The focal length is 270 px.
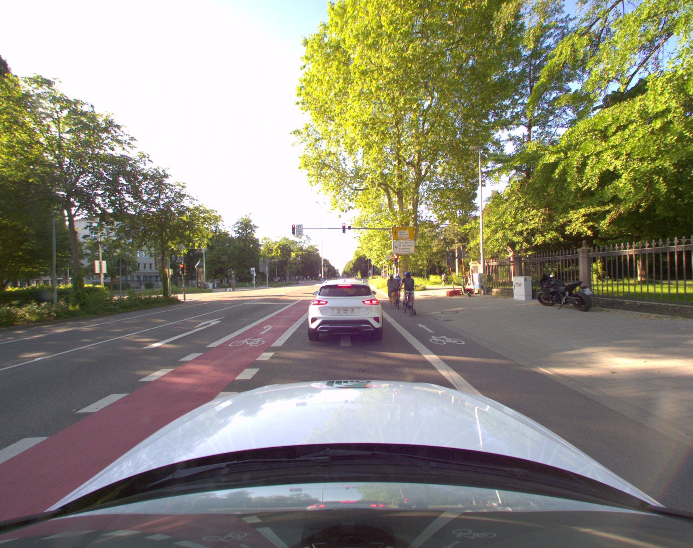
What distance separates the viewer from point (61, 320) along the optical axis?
1232cm

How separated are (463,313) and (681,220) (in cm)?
2392

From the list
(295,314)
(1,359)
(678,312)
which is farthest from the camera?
(295,314)

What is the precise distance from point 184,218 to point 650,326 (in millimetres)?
26818

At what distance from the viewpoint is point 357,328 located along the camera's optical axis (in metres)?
6.10

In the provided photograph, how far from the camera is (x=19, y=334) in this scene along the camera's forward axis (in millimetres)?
9237

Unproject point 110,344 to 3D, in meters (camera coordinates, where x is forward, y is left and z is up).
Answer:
(6.69, 5.78, -1.71)

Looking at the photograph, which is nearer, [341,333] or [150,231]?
[341,333]

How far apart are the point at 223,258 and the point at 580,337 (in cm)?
6261

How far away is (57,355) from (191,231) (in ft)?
59.2

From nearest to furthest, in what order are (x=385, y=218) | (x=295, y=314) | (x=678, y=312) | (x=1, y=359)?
(x=1, y=359) → (x=678, y=312) → (x=295, y=314) → (x=385, y=218)

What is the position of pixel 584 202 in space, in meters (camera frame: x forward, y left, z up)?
(8.14, -6.98, 2.05)

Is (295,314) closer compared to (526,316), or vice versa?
(526,316)

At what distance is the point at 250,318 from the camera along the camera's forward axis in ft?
34.7

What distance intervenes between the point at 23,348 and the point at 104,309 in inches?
387

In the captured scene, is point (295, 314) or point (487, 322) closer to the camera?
point (487, 322)

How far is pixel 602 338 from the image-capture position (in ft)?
18.9

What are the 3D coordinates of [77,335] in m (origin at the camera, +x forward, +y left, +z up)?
(8.24, 8.13, -1.85)

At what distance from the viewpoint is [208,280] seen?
58959mm

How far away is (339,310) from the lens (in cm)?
618

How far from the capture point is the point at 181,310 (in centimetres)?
1468

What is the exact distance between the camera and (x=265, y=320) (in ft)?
33.2

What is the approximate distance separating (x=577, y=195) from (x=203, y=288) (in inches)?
1895
